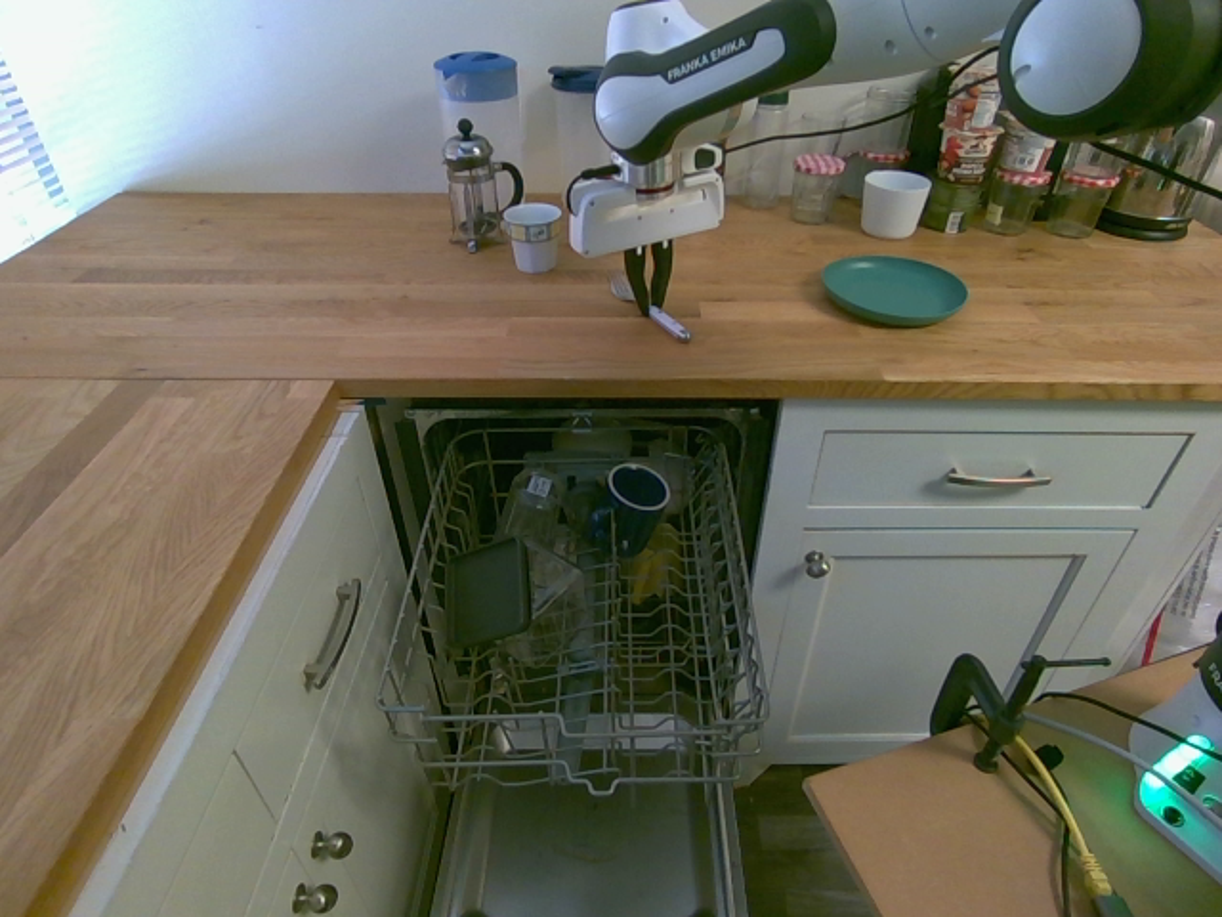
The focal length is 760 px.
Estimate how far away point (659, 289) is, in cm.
97.5
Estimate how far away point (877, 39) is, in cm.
57.3
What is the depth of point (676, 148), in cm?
73.9
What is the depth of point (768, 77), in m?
0.610
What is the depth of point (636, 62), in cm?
68.4
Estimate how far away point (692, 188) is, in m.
0.911
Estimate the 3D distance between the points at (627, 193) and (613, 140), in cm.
14.6
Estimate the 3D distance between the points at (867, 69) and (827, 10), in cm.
5.6
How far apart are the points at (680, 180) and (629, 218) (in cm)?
7.5
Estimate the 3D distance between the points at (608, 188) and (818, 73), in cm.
30.9
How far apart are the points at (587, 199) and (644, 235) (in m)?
0.091
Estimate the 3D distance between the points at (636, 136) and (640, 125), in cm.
1.2
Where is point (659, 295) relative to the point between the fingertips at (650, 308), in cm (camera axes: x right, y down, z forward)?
1.2, -1.4, -1.4
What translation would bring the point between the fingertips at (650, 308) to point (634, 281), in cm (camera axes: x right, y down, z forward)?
-2.1, -2.5, -4.5
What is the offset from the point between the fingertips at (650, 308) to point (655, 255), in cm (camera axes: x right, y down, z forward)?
0.5, -6.0, -3.8
